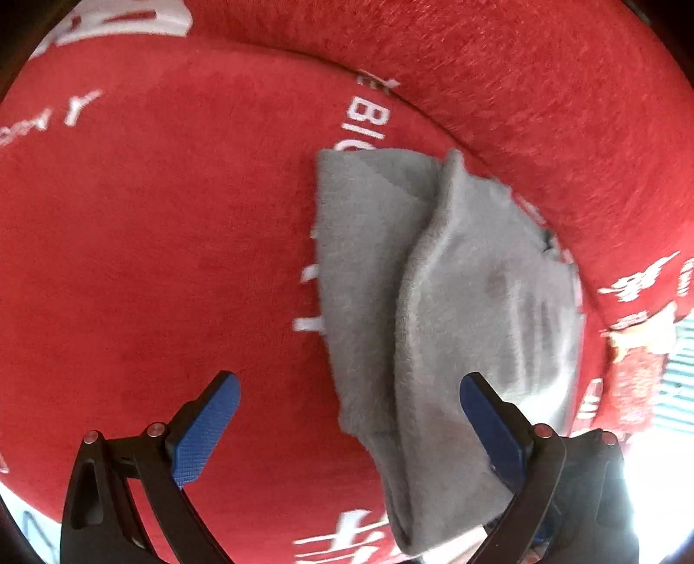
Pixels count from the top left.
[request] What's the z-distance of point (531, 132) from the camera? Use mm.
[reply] 154
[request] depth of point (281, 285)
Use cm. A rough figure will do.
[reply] 14
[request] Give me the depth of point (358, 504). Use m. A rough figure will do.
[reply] 0.16
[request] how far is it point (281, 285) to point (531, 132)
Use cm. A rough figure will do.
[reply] 23
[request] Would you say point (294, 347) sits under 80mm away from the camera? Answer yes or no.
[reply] no
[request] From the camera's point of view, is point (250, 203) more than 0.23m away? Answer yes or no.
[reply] no
